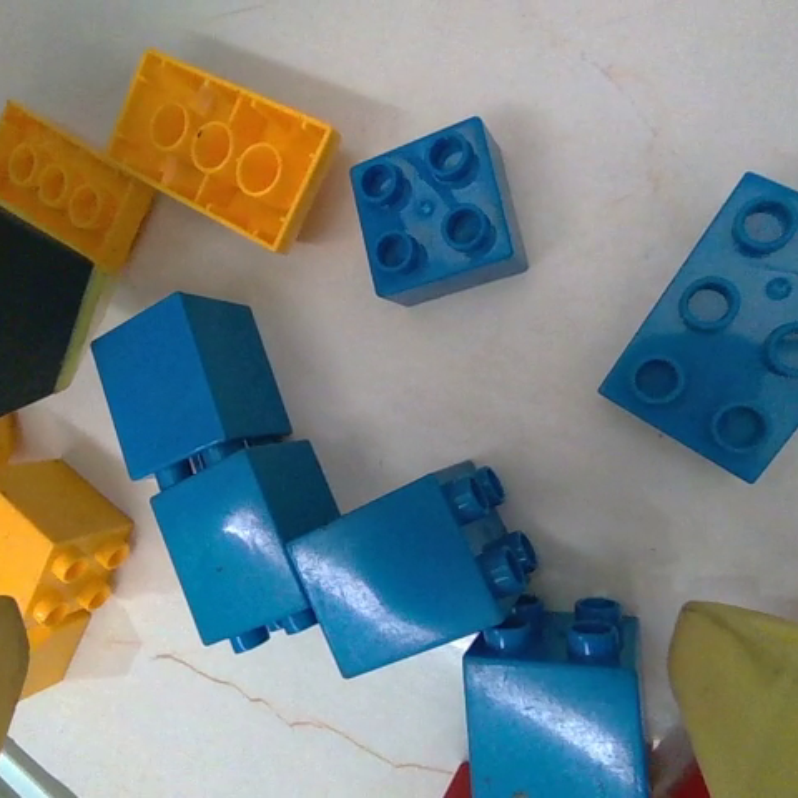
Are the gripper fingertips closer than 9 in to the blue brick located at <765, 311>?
Yes.

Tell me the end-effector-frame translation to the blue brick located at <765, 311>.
2.9 in right, 1.3 in up, 1.7 in forward.

